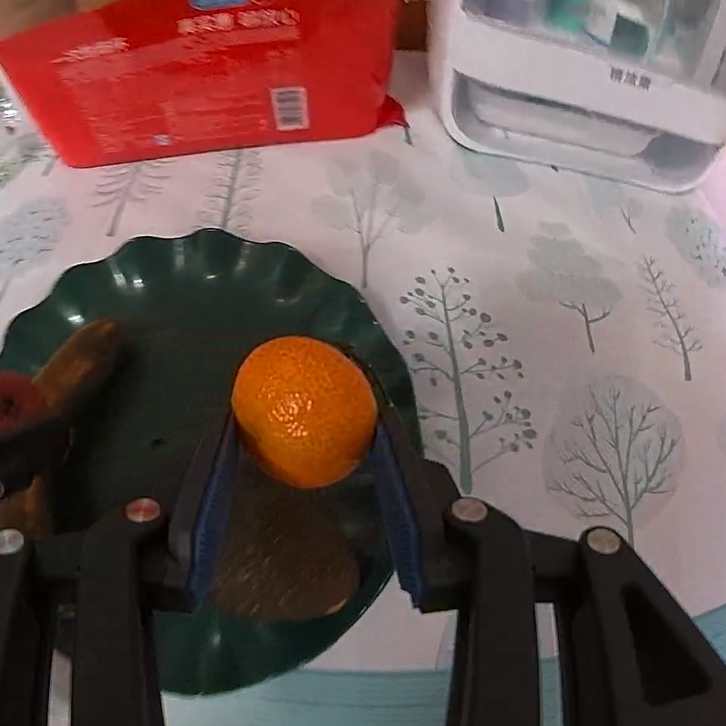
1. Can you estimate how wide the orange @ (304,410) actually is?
Just about 3.5 cm.
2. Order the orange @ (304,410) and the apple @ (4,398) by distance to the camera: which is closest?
The orange is closer.
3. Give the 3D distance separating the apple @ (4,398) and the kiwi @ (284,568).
Around 11.1 cm.
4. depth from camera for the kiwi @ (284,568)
Approximately 13.8 cm.
